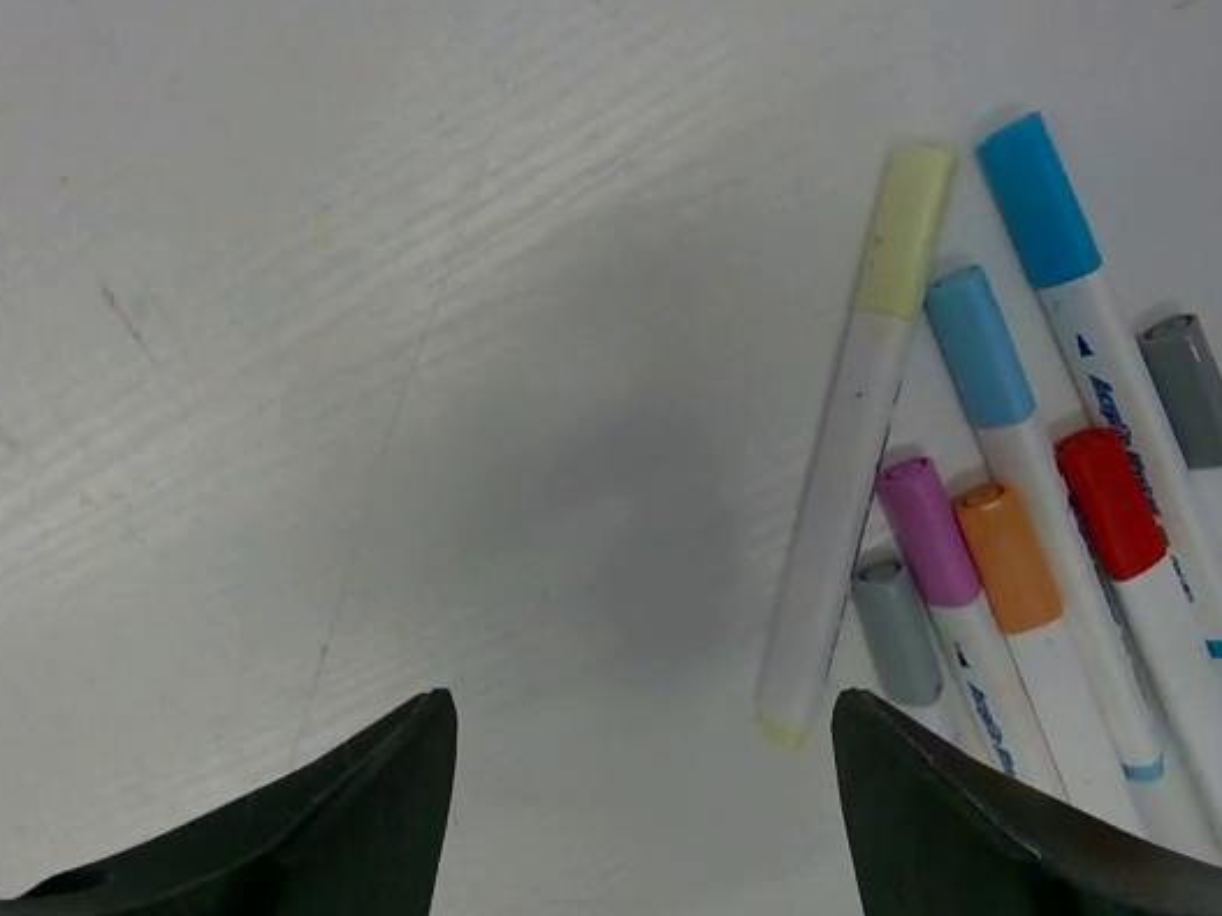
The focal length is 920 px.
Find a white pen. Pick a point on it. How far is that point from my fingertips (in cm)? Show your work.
Where the fingertips would meet: pixel (643, 671), depth ≈ 14.9 cm
White pen: pixel (919, 170), depth ≈ 16.9 cm
Forward = object depth − fingertip depth = 16.9 − 14.9 = 2.0 cm
Right of the fingertips ≈ 5.1 cm
Down from the fingertips ≈ -9.1 cm
Distance = √(forward² + right² + down²) = √(2.0² + 5.1² + (-9.1)²) = 10.6 cm
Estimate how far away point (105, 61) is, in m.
0.159
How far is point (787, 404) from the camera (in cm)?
18.4
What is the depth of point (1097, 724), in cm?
20.2
